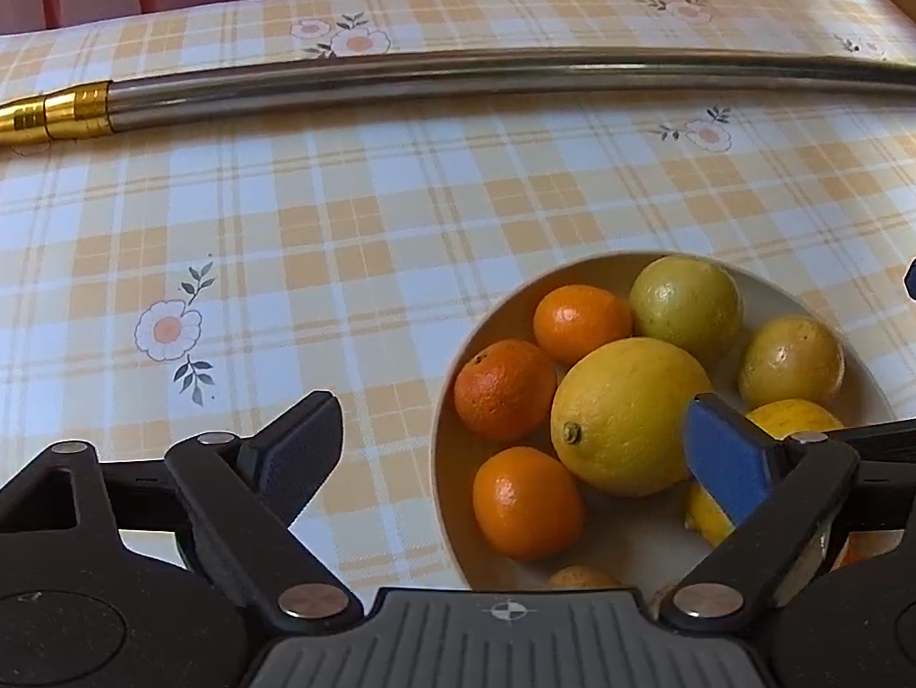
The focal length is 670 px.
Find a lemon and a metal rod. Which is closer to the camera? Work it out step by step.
Lemon: at (619, 408), depth ≈ 20.8 cm
Metal rod: at (226, 92), depth ≈ 33.6 cm
Comparison: 20.8 < 33.6
Answer: lemon
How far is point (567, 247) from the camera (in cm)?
32.7
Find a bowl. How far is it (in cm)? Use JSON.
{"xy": [639, 542], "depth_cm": 22.8}
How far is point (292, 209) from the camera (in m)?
0.32
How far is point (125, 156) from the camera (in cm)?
32.2
